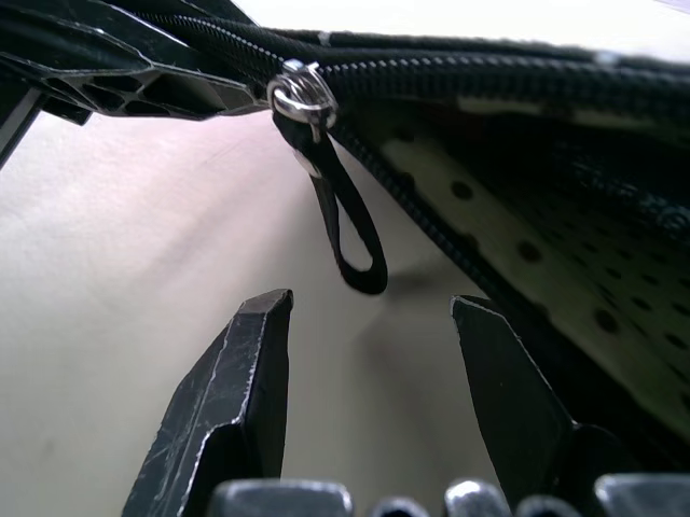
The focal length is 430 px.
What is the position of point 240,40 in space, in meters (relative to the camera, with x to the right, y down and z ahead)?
(-0.017, -0.039, 0.075)

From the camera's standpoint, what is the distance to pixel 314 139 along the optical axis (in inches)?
3.08

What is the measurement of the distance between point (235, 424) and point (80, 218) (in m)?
0.161

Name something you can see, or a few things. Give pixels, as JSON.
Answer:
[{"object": "zipper pull strap", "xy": [348, 232]}]

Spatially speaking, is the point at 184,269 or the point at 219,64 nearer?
the point at 219,64

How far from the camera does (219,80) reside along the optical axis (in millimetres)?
82

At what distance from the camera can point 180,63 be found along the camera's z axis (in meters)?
0.082

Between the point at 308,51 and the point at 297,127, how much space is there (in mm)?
13

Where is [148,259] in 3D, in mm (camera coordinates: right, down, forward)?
(-72, 0, 161)

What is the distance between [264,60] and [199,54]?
0.016 metres

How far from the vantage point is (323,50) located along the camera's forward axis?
0.071 metres

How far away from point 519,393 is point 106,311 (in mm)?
138

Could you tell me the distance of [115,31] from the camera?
0.265ft

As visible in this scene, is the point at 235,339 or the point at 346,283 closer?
the point at 235,339

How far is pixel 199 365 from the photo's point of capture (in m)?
0.067

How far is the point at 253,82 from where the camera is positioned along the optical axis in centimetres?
8.1

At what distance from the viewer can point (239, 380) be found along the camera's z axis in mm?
63

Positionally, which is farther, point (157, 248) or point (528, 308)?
point (157, 248)
